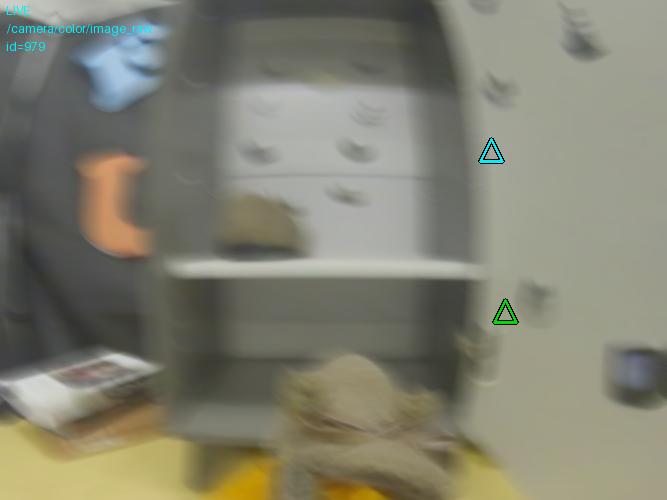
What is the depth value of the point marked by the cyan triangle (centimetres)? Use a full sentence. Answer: Looking through the camera, the point marked by the cyan triangle is about 34 cm away.
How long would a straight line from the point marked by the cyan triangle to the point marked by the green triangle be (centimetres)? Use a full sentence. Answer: A straight line from the point marked by the cyan triangle to the point marked by the green triangle would be 17 cm long.
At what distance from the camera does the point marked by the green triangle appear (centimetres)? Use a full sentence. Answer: In this image, the depth of the point marked by the green triangle is roughly 31 cm.
